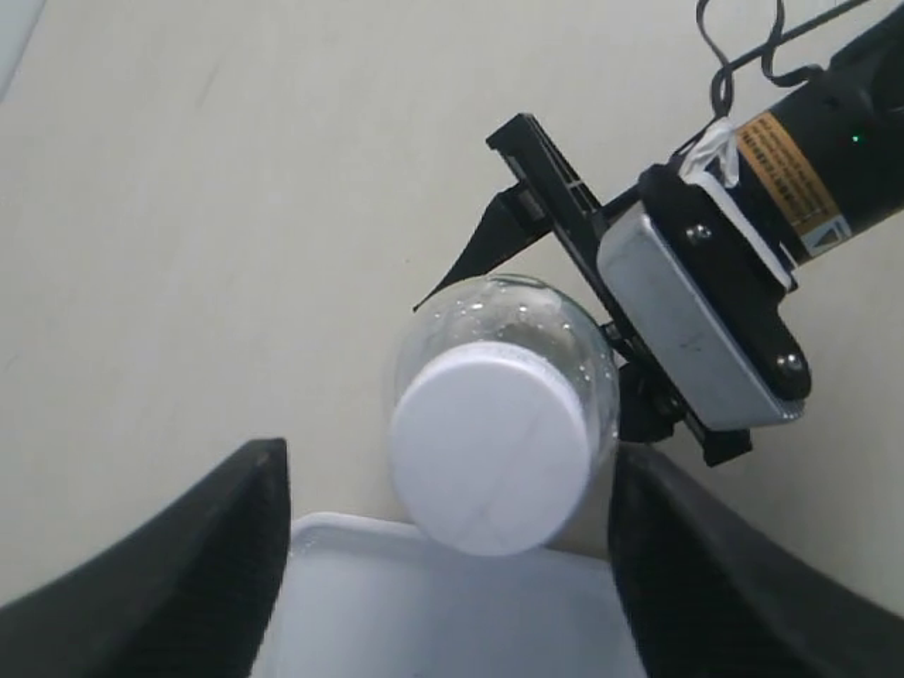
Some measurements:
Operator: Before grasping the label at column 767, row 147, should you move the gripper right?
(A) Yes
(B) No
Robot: (A)
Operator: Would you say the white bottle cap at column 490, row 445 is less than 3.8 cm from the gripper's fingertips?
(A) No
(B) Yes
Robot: (B)
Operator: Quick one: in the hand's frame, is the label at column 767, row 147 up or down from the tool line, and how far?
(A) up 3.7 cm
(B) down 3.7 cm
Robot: (A)
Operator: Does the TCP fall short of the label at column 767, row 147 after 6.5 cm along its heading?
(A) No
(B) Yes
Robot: (B)
